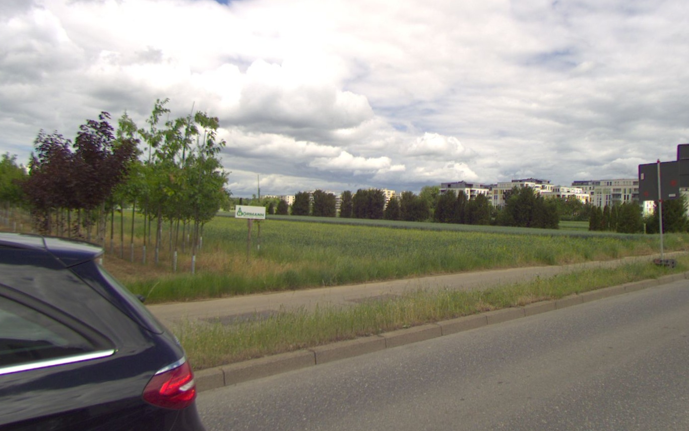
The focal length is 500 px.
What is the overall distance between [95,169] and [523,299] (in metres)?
12.9

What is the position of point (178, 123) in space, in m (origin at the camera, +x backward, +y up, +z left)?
(-16.64, 2.93, 5.50)

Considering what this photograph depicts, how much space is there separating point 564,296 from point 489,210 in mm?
62334

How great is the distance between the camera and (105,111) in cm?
1479

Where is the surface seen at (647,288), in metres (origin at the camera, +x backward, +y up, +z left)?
(-10.65, -1.50, -6.51)

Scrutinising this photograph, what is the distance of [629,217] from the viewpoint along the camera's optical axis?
53.1m

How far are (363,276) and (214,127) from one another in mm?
6897

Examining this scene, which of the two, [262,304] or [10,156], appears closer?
[262,304]

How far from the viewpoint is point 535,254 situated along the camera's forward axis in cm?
2297

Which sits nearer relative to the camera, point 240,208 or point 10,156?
point 240,208

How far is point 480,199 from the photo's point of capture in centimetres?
6873

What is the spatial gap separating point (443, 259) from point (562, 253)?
28.3 ft

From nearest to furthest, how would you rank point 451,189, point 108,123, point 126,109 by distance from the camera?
point 108,123 < point 126,109 < point 451,189

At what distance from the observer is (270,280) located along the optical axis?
13.9 meters

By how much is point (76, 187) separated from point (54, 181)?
3.39 metres

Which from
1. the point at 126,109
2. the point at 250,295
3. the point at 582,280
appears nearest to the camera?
the point at 582,280

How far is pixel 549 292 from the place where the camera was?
28.1 ft

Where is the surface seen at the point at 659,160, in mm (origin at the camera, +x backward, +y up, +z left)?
(-13500, 1446, -8588)

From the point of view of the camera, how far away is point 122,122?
901 inches

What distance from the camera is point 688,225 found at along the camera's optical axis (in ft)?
162

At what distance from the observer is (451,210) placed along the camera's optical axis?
72.7m

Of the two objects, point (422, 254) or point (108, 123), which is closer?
point (108, 123)

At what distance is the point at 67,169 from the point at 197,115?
449 cm
